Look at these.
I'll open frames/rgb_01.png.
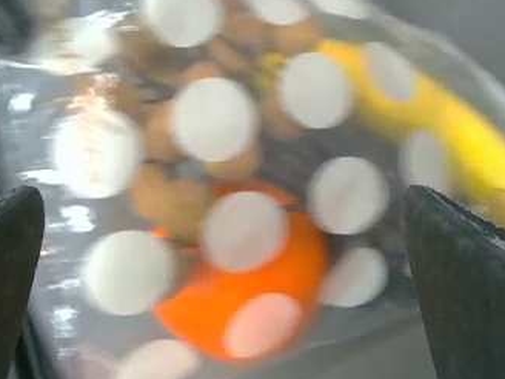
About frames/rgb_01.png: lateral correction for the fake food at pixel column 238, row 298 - Right by 4 millimeters.
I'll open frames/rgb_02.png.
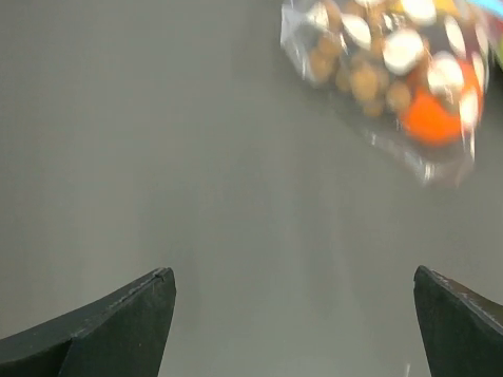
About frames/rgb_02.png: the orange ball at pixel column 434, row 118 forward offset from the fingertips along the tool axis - 207 millimeters.
